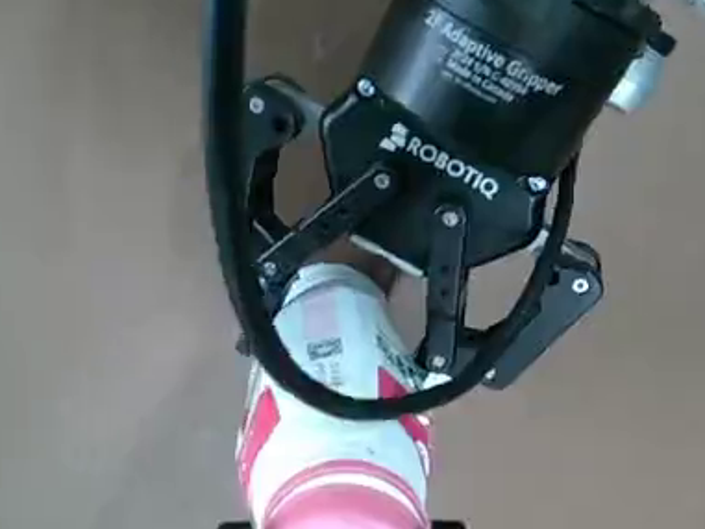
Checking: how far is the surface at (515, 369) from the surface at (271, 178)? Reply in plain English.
Straight-line distance, the surface at (515, 369) to the surface at (271, 178): 10 centimeters.

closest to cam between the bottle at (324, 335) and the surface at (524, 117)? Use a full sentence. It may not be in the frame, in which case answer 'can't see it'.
Looking at the bottle at (324, 335) and the surface at (524, 117), the camera sits closer to the surface at (524, 117).

